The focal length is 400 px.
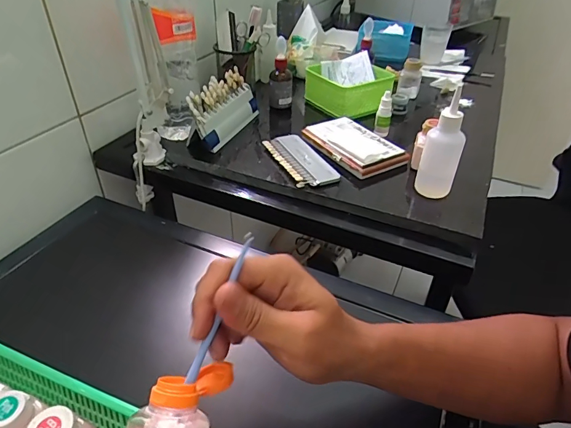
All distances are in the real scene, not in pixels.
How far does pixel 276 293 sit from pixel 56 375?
0.734 ft

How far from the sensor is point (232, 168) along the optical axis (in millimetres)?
603

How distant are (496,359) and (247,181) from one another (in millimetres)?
389

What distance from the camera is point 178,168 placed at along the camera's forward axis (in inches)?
25.23

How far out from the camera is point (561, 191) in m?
1.143

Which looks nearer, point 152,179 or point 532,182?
point 152,179

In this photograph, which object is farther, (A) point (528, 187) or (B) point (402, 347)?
(A) point (528, 187)

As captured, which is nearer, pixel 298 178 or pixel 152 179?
pixel 298 178

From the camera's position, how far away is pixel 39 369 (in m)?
0.357

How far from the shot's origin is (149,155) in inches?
25.03

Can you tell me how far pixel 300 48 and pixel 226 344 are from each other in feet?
2.625

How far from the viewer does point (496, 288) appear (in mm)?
953

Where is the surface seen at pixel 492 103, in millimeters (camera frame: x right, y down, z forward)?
(544, -292, 1062)

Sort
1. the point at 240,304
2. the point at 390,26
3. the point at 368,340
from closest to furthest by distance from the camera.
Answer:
the point at 240,304
the point at 368,340
the point at 390,26

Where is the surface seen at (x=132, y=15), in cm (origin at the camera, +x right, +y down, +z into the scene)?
(-20.5, -26.7, 54.3)

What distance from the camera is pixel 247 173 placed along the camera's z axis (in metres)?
0.599

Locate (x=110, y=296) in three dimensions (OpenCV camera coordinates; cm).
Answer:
(-23.9, 11.3, 55.3)

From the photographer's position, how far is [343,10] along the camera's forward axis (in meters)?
1.297

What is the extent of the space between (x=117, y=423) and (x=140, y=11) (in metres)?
0.492

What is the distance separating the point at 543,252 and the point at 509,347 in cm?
73.7

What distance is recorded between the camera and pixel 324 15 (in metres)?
1.540

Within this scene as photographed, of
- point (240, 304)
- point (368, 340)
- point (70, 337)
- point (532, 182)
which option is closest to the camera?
point (240, 304)

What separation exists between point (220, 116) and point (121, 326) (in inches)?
13.90
